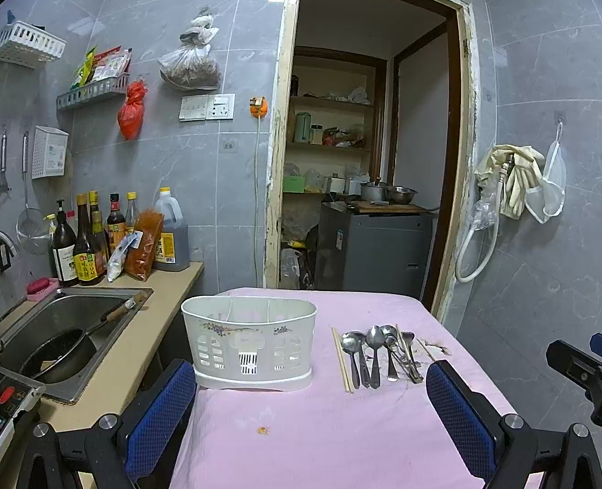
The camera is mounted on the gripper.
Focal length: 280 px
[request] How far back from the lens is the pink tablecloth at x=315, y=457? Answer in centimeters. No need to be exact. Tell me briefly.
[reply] Its depth is about 25 centimeters.
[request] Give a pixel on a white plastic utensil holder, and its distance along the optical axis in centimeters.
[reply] x=250, y=342, 34 centimeters
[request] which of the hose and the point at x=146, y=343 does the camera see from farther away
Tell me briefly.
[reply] The hose is the farther one.
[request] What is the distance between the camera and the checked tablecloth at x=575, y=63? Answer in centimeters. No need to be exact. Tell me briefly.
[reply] The camera can't see the checked tablecloth from here.
